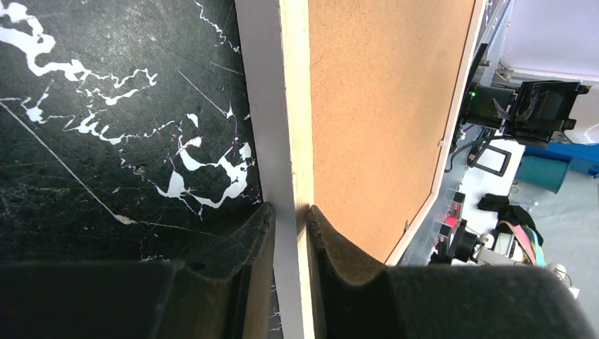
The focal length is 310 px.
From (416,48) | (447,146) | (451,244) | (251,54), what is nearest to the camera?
(251,54)

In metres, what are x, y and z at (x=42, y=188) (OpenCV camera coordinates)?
(-0.064, 0.004, 0.076)

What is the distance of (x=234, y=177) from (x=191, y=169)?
0.90 inches

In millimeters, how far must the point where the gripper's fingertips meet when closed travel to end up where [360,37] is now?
97

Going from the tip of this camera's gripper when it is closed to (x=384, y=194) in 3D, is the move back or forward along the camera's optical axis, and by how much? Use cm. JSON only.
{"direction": "forward", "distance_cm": 12.5}

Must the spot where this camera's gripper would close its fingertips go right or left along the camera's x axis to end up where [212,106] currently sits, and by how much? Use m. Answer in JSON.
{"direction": "left", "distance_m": 0.027}

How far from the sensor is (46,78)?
0.070 metres

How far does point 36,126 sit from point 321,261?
7.8 centimetres

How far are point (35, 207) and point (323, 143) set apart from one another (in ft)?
0.398

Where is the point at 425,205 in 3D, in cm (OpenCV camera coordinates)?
(18.8, 4.6, 43.4)

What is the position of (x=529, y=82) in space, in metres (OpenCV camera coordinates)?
(0.345, -0.131, 0.441)

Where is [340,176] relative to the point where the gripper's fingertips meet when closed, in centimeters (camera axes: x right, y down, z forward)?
(3.2, -1.5, 4.2)

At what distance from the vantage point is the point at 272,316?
7.69 inches

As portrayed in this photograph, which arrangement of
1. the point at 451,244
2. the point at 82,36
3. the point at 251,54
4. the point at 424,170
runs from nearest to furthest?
the point at 82,36 → the point at 251,54 → the point at 424,170 → the point at 451,244

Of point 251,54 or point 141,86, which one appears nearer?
point 141,86

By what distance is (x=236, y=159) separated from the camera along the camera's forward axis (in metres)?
0.128

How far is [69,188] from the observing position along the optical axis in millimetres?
81

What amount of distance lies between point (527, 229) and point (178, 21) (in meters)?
2.578

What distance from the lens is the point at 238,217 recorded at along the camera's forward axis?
0.458ft

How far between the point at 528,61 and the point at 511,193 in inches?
77.30

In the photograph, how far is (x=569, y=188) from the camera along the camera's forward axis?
85.87 inches

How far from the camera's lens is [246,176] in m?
0.136

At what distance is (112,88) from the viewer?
82 mm

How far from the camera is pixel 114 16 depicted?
77mm

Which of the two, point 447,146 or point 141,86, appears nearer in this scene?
point 141,86

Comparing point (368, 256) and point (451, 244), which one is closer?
point (368, 256)

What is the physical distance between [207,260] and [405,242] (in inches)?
13.64
